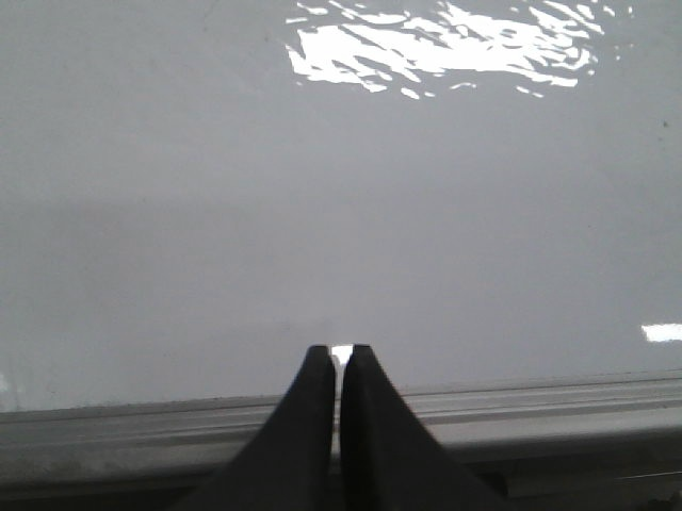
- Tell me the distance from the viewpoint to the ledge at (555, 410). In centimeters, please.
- 15.4 centimeters
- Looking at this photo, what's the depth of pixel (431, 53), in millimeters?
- 181 millimeters
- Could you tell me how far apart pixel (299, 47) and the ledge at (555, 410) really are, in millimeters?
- 138 millimeters
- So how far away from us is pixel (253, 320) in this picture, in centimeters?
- 15.5 centimeters
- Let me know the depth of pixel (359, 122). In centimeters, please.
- 17.3 centimeters
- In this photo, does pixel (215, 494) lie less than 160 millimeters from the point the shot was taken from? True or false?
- true
